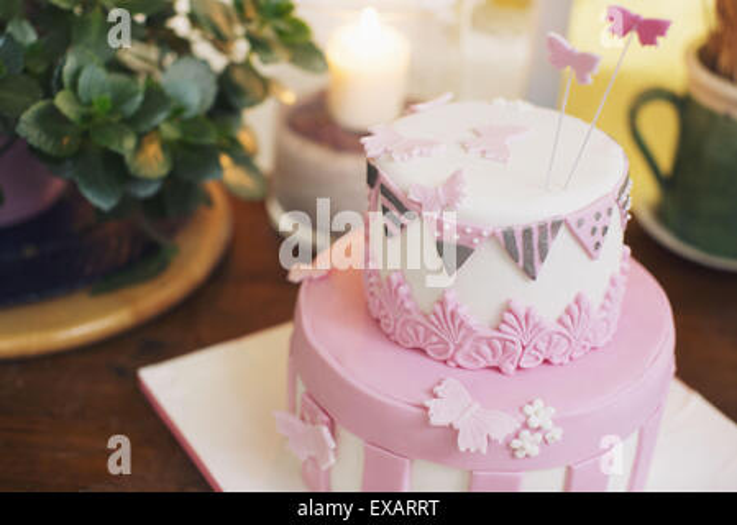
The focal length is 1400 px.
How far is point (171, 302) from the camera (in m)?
1.025
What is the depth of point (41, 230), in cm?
101.5
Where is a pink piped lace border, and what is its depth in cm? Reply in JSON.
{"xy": [503, 338], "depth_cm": 78.7}
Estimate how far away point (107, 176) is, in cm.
89.5
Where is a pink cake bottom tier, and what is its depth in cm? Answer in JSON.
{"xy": [473, 409], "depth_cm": 77.4}
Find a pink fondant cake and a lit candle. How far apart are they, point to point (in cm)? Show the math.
Pink fondant cake: at (481, 317), depth ≈ 78.4 cm
Lit candle: at (366, 73), depth ≈ 105.6 cm
Gap across the image ≈ 18.6 cm
Depth gap = 105.6 - 78.4 = 27.2 cm
Straight-line distance = sqrt(gap across the image^2 + depth gap^2) = sqrt(18.6^2 + 27.2^2) = 33.0 cm
